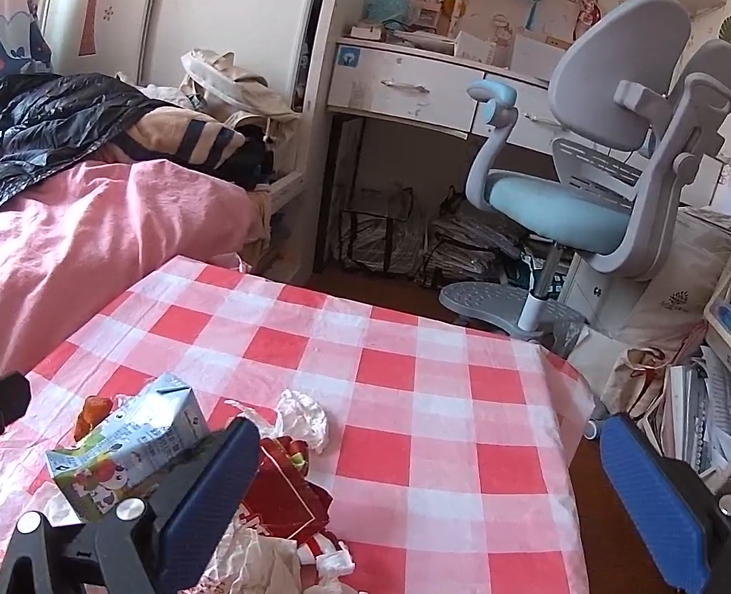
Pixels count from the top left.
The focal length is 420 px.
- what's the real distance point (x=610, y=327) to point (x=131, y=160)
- 1096 mm
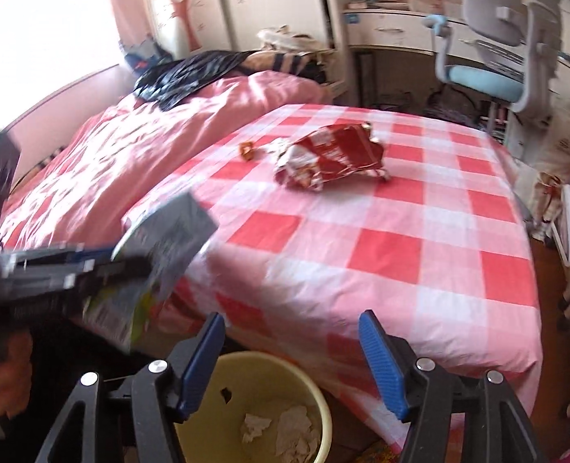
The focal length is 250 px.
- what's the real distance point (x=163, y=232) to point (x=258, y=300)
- 89 mm
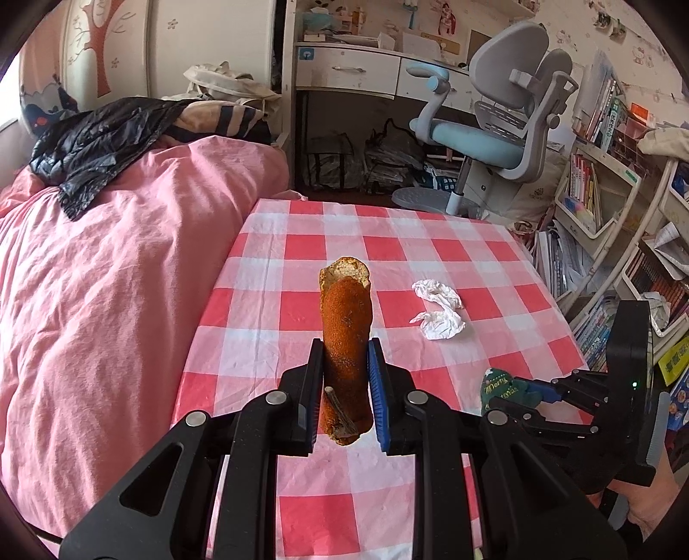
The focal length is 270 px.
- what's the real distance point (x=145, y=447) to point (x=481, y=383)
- 322 mm
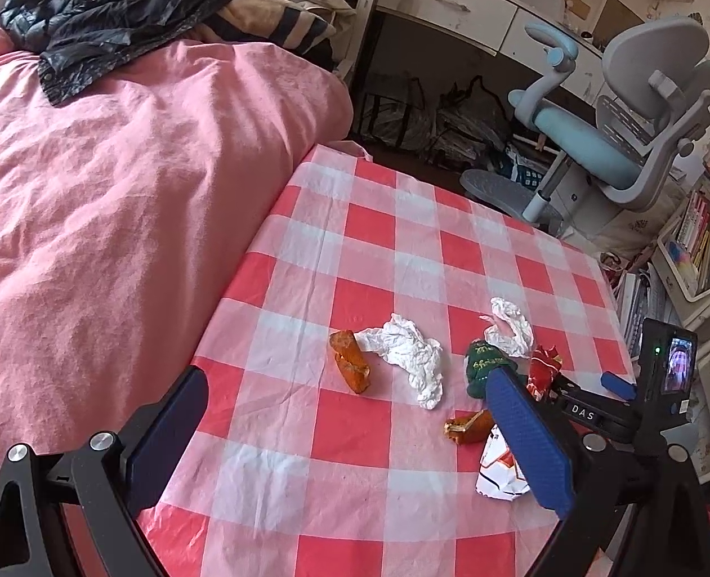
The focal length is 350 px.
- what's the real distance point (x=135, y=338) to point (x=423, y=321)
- 237 mm
